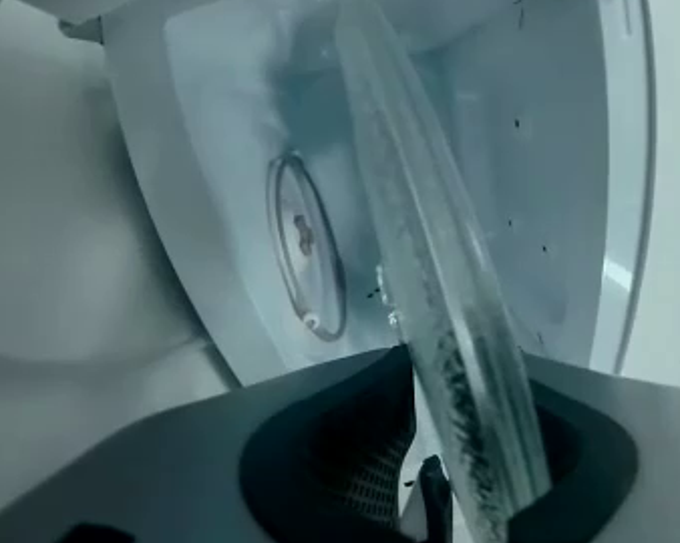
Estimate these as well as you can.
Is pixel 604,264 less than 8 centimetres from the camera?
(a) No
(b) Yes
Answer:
a
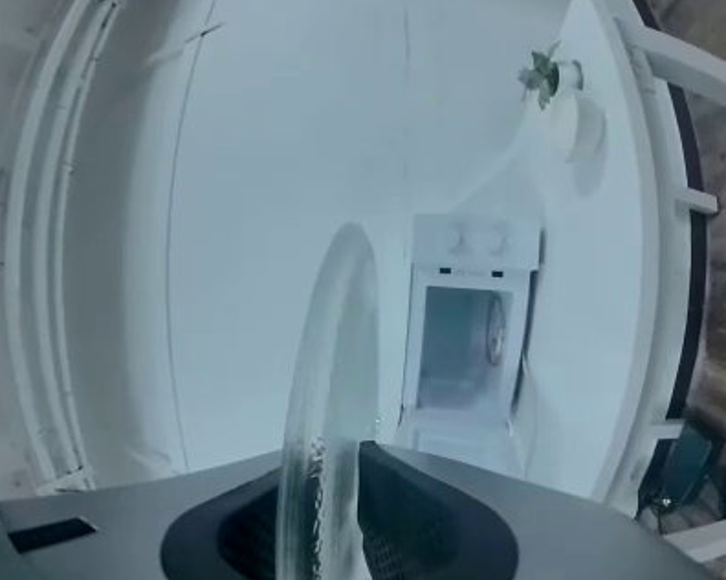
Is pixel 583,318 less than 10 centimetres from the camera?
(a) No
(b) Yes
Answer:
a
